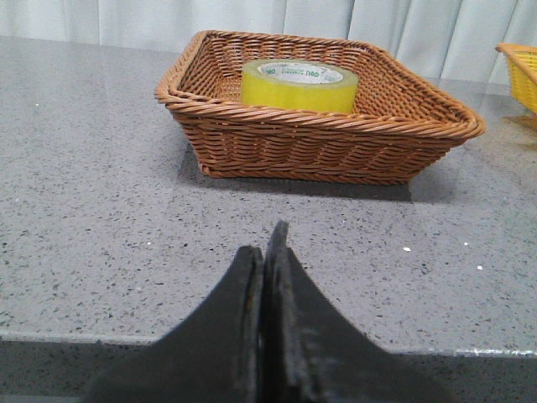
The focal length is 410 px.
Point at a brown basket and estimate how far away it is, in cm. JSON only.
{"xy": [319, 126], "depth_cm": 27.2}
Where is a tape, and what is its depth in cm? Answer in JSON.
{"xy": [299, 84], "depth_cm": 35.2}
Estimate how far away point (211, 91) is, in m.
0.45
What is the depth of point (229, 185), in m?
0.31
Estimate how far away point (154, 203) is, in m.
0.28
